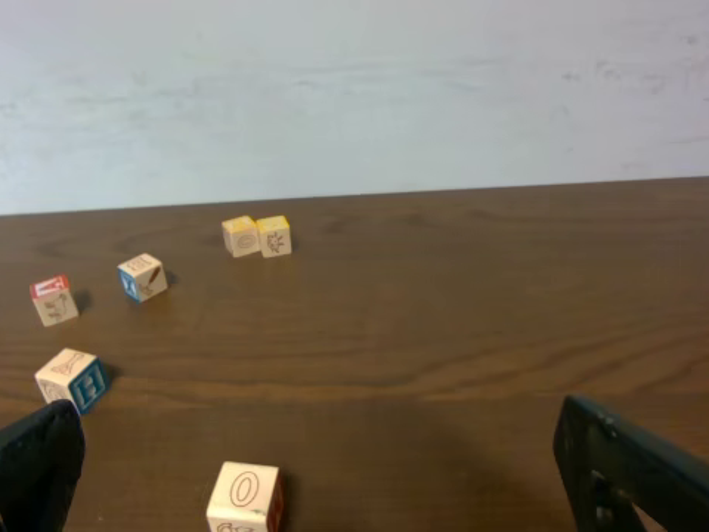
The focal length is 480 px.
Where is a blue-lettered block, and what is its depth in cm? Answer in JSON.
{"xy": [71, 376], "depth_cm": 31.5}
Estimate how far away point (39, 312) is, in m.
0.406
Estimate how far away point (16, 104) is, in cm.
55.7
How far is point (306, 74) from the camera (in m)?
0.530
